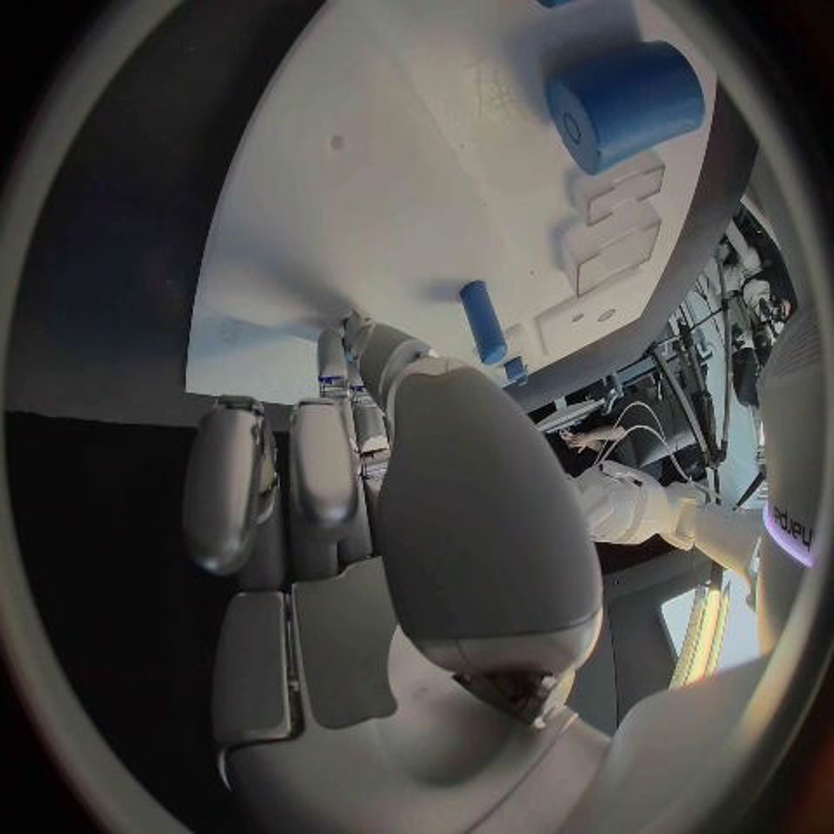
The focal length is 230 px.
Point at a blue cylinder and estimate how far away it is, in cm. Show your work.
Pixel: (482, 317)
Opposite edges: (470, 283), (496, 362)
Apparent size = √((496 - 470)² + (362 - 283)²) = 83 px
Physical size ≈ 4.2 cm
Depth = focal length · physical size / apparent size = 230 · 4.2 / 83 = 11.6 cm
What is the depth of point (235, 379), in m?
0.15
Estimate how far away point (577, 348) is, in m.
0.28
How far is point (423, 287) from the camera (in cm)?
13.2
